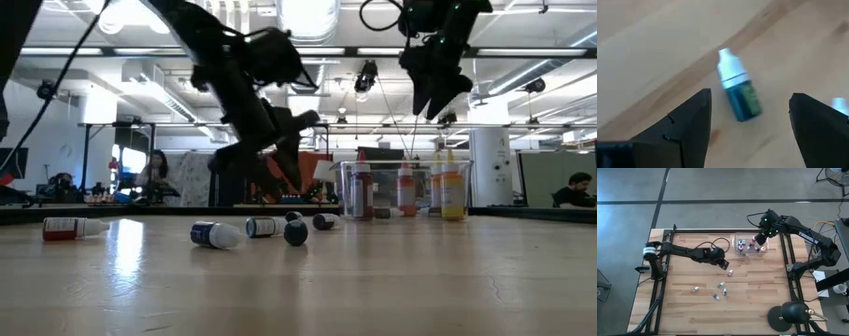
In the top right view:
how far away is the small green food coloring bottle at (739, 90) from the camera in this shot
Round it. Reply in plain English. The distance between the lens and the small green food coloring bottle at (739, 90) is 0.14 m.
